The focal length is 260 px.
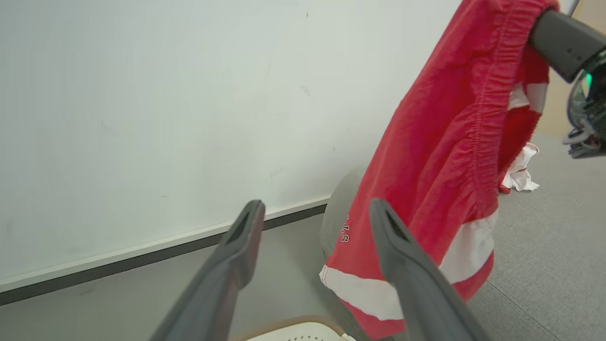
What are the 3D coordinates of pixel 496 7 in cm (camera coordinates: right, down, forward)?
(11.0, -9.3, 14.5)

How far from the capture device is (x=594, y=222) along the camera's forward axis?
0.431m

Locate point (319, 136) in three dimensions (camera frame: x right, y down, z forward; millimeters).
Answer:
(48, -99, 770)

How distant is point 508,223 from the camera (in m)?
0.418

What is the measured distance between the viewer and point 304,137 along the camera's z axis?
74.2 centimetres

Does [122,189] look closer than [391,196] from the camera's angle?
No

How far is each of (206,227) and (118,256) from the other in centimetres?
20.9

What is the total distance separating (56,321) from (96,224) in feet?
0.722

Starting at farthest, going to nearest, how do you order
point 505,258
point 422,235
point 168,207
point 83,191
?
point 168,207 > point 83,191 > point 505,258 > point 422,235

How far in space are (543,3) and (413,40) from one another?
28.53 inches

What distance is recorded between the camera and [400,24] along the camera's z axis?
0.721 meters

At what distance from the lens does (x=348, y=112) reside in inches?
30.73

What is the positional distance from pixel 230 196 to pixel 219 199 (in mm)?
31

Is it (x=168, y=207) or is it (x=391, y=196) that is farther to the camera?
(x=168, y=207)

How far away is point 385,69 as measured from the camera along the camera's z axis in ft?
2.530

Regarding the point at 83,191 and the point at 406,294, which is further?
the point at 83,191

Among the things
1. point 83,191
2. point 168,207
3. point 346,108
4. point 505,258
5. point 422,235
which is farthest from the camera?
point 346,108

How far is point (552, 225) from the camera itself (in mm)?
419

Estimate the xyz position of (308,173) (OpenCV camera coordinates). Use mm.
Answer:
(16, 8, 820)

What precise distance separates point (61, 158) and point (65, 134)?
0.049 meters

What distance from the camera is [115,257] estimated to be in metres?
0.606

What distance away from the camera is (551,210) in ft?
1.474

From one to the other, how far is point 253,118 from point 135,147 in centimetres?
25.8
